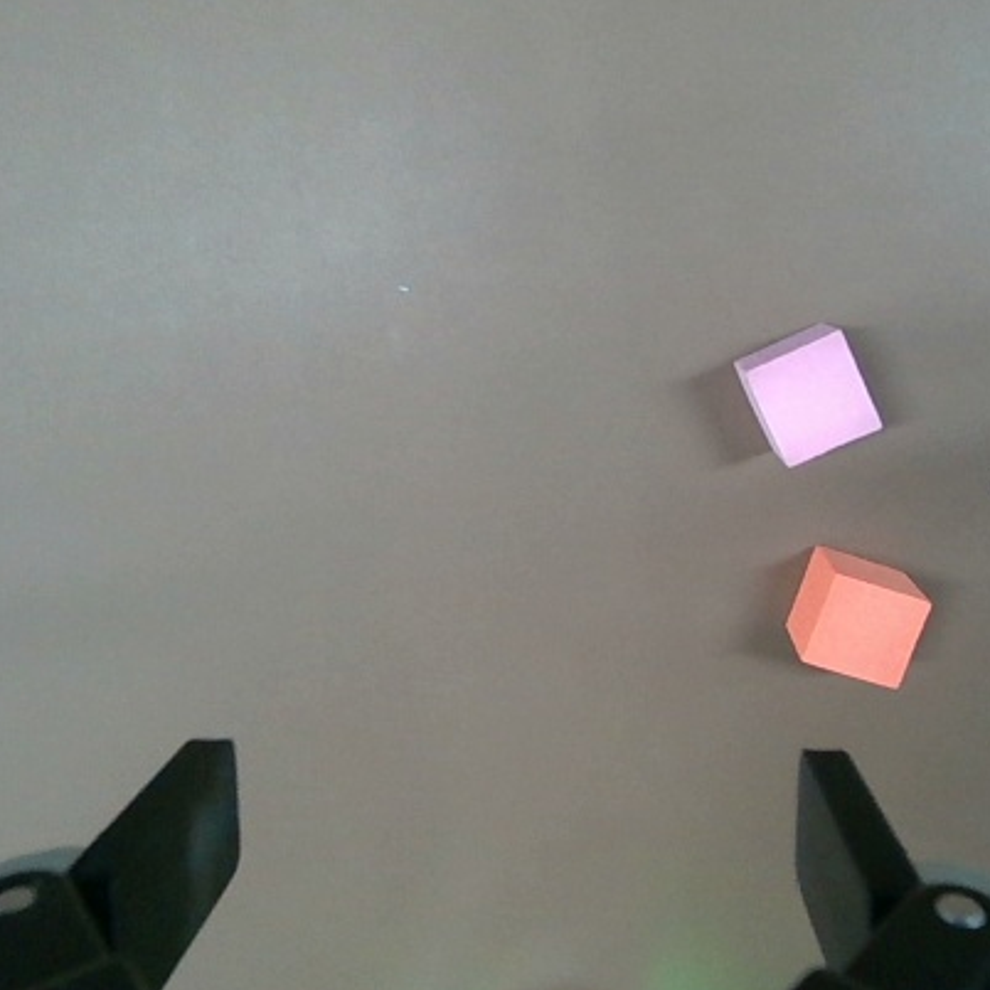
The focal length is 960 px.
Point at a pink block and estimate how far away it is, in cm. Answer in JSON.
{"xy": [806, 395], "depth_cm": 54.8}
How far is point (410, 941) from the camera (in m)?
0.692
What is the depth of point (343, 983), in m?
0.701
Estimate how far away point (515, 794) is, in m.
0.668
